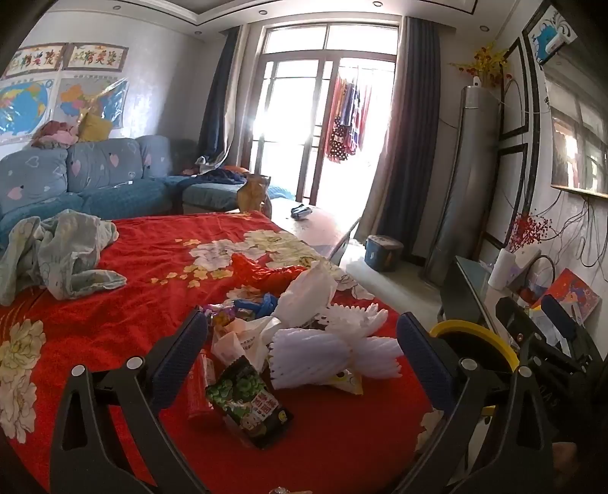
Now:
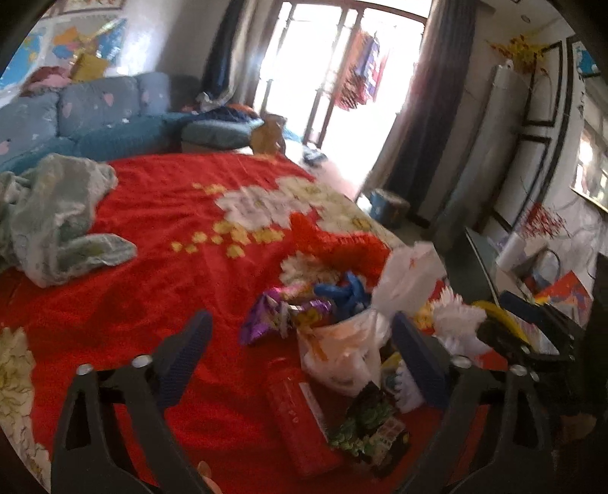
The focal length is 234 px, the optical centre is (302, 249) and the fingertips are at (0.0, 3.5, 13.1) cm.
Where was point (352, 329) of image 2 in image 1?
[242, 323]
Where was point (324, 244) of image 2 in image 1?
[255, 275]
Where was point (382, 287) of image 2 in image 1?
[281, 299]
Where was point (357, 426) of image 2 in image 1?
[233, 391]
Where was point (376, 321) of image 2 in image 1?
[269, 322]
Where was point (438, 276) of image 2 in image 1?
[333, 286]
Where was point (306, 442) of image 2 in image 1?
[192, 390]
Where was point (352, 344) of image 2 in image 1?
[239, 333]
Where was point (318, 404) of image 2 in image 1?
[214, 372]
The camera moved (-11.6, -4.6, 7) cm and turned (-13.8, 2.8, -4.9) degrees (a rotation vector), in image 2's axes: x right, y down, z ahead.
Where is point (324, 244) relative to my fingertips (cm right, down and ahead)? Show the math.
Match in image 1: (255, 275)
Lens distortion: small
Without the rotation = (255, 275) rotated by (13.8, -2.8, 4.9) degrees = (243, 214)
Parallax in x = 243 − 324 = -81 px
Pixels from centre = 243 − 302 = -59 px
Depth = (focal length × move right − pixels from centre × move ahead) / parallax = (234 × (-11.6) − (-59) × 7) / (-81) = (-2714.4 − (-413)) / (-81) = -2301.4 / (-81) = 28.4 cm
Right of the camera = (x − centre x) × depth / focal length = (324 − 302) × 28.4 / 234 = 2.7 cm
Down from the camera = (y − centre y) × depth / focal length = (244 − 249) × 28.4 / 234 = -0.6 cm
From the fingertips = (right, down, depth) − fingertips = (2.7, -0.6, 28.4) − (0.0, 3.5, 13.1) = (2.7, -4.1, 15.3) cm
Would the fingertips close on that exact spot? no
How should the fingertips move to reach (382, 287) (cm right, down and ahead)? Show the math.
Match in image 1: (281, 299)
Lens distortion: small
Without the rotation = (281, 299) rotated by (13.8, -2.8, 4.9) degrees = (268, 240)
Parallax in x = 268 − 382 = -114 px
Pixels from centre = 268 − 302 = -34 px
Depth = (focal length × move right − pixels from centre × move ahead) / parallax = (234 × (-11.6) − (-34) × 7) / (-114) = (-2714.4 − (-238)) / (-114) = -2476.4 / (-114) = 21.7 cm
Right of the camera ≈ 7.8 cm
Down from the camera ≈ 3.7 cm
From the fingertips = (right, down, depth) − fingertips = (7.8, 3.7, 21.7) − (0.0, 3.5, 13.1) = (7.8, 0.2, 8.6) cm
Would the fingertips close on that exact spot? no
